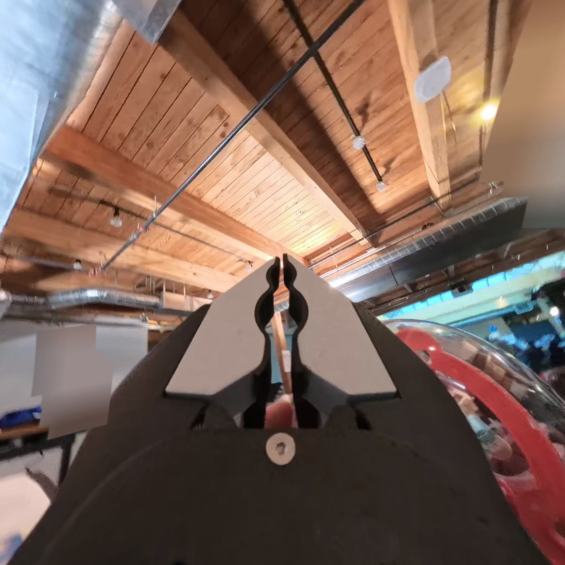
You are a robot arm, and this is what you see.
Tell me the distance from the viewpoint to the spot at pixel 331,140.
approx. 102.3 in
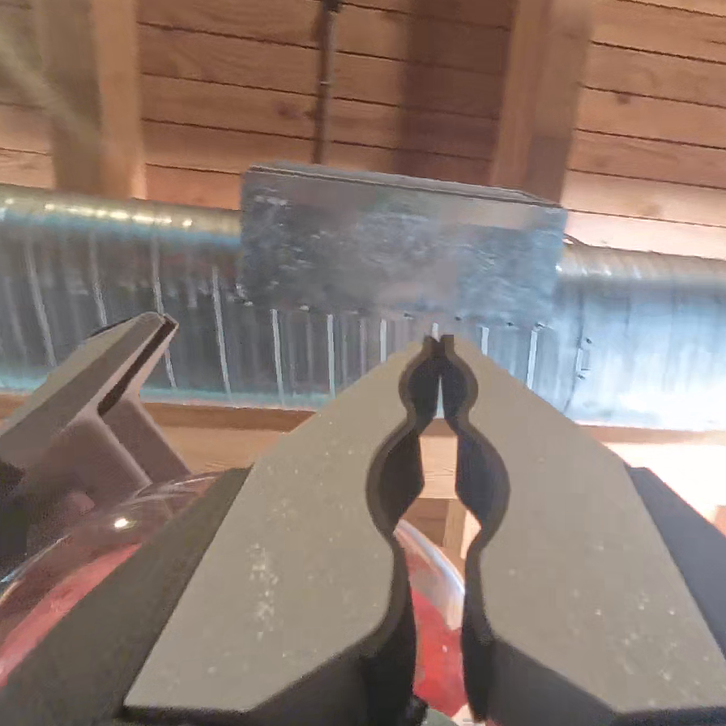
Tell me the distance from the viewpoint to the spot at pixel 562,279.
approx. 58.8 in
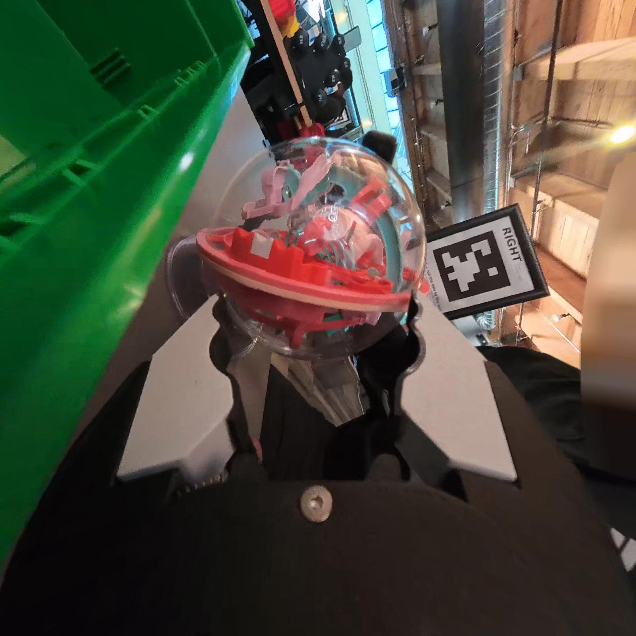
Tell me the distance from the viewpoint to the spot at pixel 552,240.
approx. 158.0 in
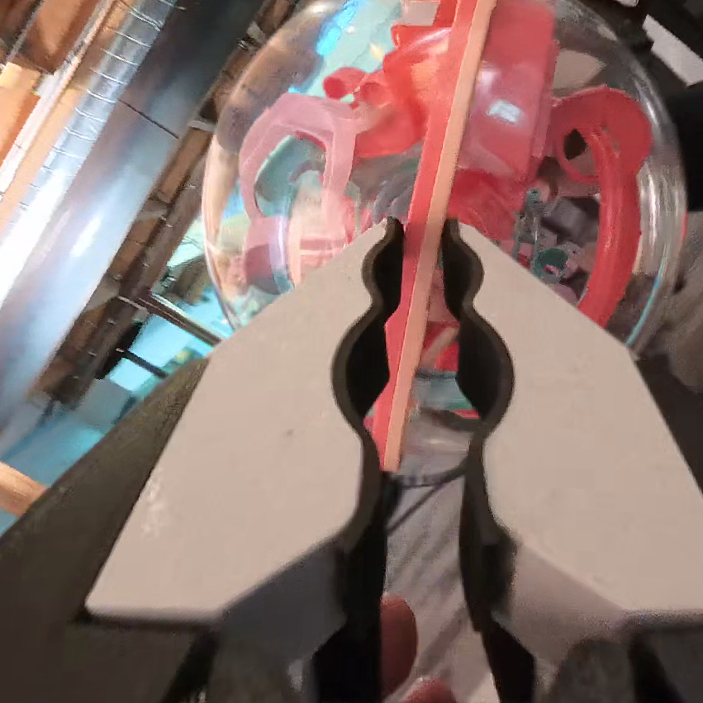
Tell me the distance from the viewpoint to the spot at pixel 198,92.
approx. 167.2 in
